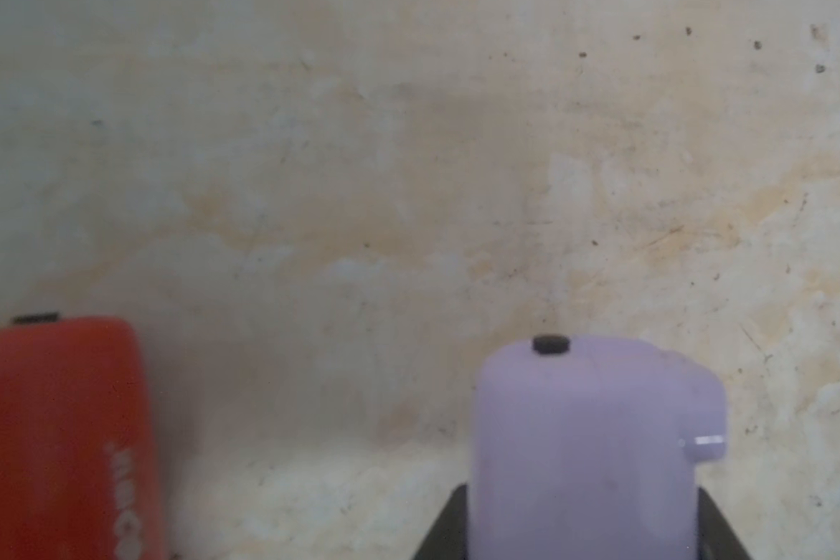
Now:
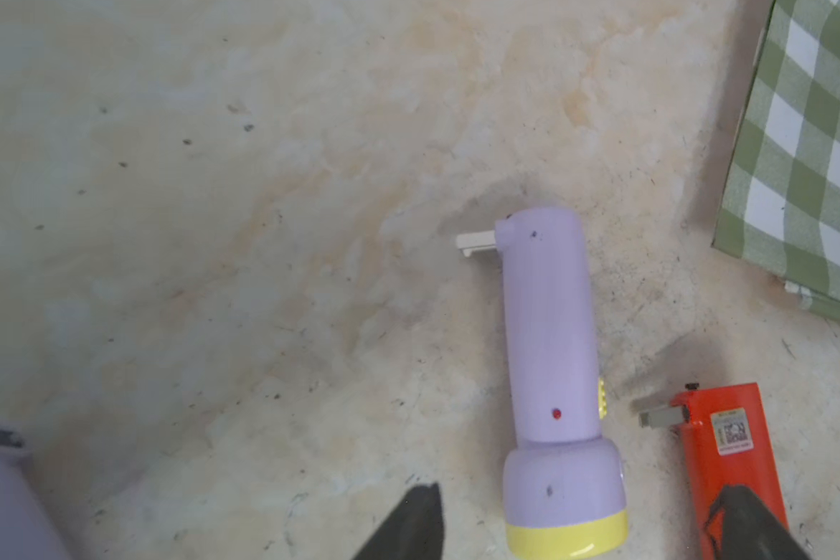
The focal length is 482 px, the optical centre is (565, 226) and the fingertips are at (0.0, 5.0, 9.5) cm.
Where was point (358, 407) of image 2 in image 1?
[779, 481]
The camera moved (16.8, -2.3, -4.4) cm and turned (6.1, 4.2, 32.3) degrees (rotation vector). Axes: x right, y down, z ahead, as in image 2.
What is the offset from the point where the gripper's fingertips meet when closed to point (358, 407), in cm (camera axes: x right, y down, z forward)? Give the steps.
In image 1: (779, 481)
Lens distortion: small
Without the rotation = (779, 481) rotated by (-6.1, -4.2, -32.3) degrees = (865, 386)
Disparity in x = 865 - 358 = 507 px
Pixels from centre = 865 - 565 = 300 px
Depth = (focal length · move right - pixels from centre · move ahead) / disparity = (482 · 16.8 - 300 · (-4.4)) / 507 = (8097.6 - (-1320)) / 507 = 9417.6 / 507 = 18.6 cm
Right of the camera ≈ -8.0 cm
Down from the camera ≈ 6.5 cm
From the fingertips = (right, down, depth) - fingertips = (-8.0, 6.5, 18.6) - (0.0, 5.0, 9.5) = (-8.0, 1.5, 9.1) cm
Is that point where the fingertips would close? no
